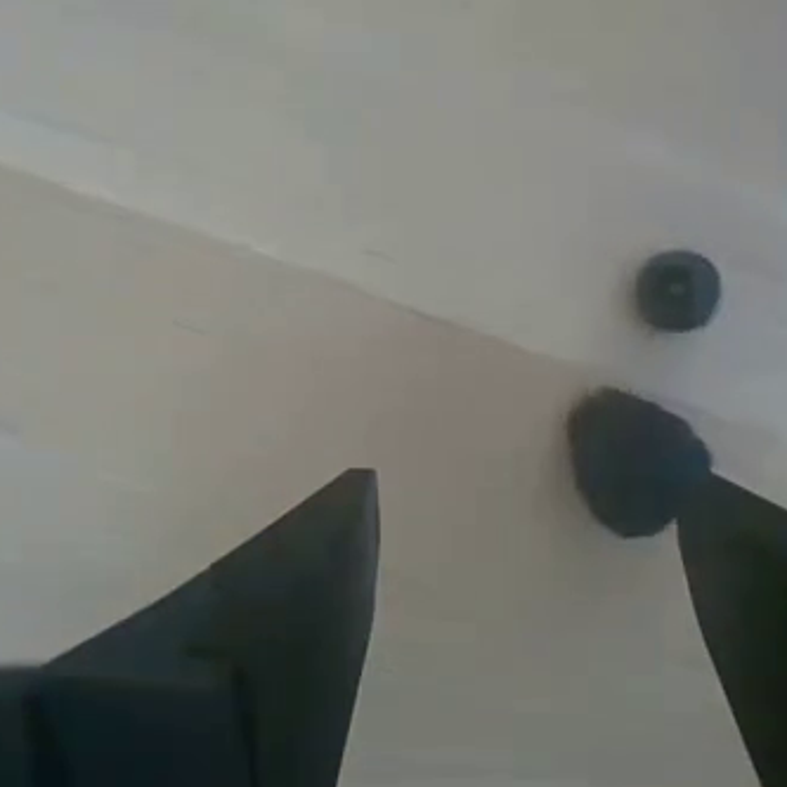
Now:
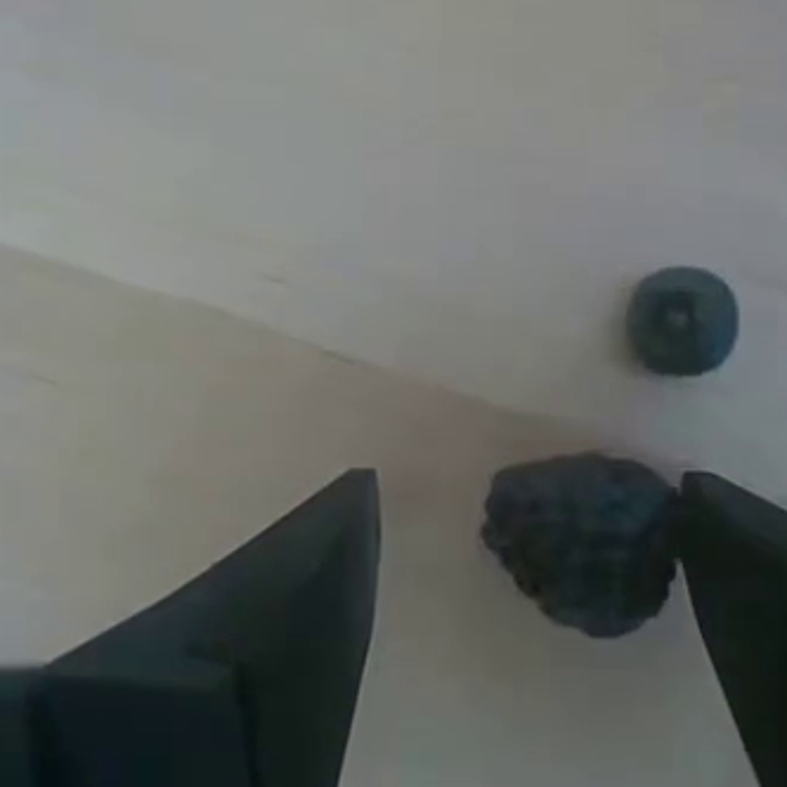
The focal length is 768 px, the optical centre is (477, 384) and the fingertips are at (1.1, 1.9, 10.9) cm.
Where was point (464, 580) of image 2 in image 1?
[511, 483]
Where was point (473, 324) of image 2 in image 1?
[520, 289]
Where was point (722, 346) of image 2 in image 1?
[708, 309]
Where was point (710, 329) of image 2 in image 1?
[700, 297]
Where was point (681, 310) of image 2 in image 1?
[680, 283]
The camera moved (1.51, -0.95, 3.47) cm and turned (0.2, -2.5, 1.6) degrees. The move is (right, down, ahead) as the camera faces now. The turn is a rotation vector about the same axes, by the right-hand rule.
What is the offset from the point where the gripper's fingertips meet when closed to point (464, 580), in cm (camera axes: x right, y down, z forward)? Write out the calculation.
Match in image 1: (511, 483)
Lens distortion: small
With the camera's turn undone = (511, 483) rotated by (-0.2, 2.5, -1.6) degrees = (547, 485)
Disparity in y = 485 - 580 = -95 px
Pixels from centre = 485 - 384 = 101 px
Depth = (focal length × move down - pixels from centre × move ahead) / disparity = (768 × (-0.95) - 101 × 3.47) / (-95) = (-729.6 - 350.47) / (-95) = -1080.07 / (-95) = 11.4 cm
Right of the camera = (x - centre x) × depth / focal length = (464 - 477) × 11.4 / 768 = -0.2 cm
Down from the camera = (y - centre y) × depth / focal length = (580 - 384) × 11.4 / 768 = 2.9 cm
Offset = (right, down, depth) - fingertips = (-0.2, 2.9, 11.4) - (1.1, 1.9, 10.9) = (-1.3, 1.0, 0.5) cm
Would the fingertips close on that exact spot? maybe
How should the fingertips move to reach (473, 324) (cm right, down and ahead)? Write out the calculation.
Match in image 1: (520, 289)
Lens distortion: small
With the camera's turn undone = (520, 289) rotated by (-0.2, 2.5, -1.6) degrees = (551, 290)
Disparity in x = 551 - 473 = 78 px
Pixels from centre = 551 - 477 = 74 px
Depth = (focal length × move right - pixels from centre × move ahead) / disparity = (768 × 1.51 - 74 × 3.47) / 78 = (1159.68 - 256.78) / 78 = 902.9 / 78 = 11.6 cm
Right of the camera = (x - centre x) × depth / focal length = (473 - 477) × 11.6 / 768 = -0.1 cm
Down from the camera = (y - centre y) × depth / focal length = (324 - 384) × 11.6 / 768 = -0.9 cm
Offset = (right, down, depth) - fingertips = (-0.1, -0.9, 11.6) - (1.1, 1.9, 10.9) = (-1.2, -2.8, 0.7) cm
Would the fingertips close on that exact spot? no
